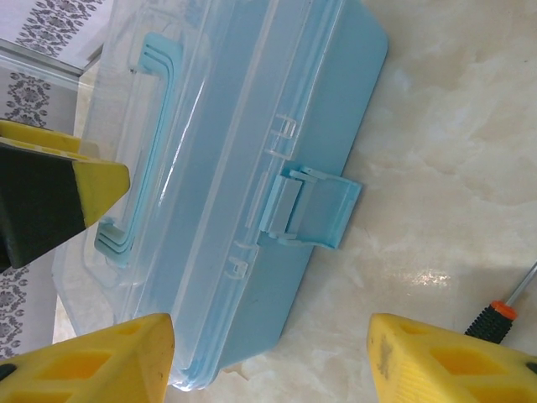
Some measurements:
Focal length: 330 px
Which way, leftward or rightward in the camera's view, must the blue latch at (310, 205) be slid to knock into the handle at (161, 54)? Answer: leftward
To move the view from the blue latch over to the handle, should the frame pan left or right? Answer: left
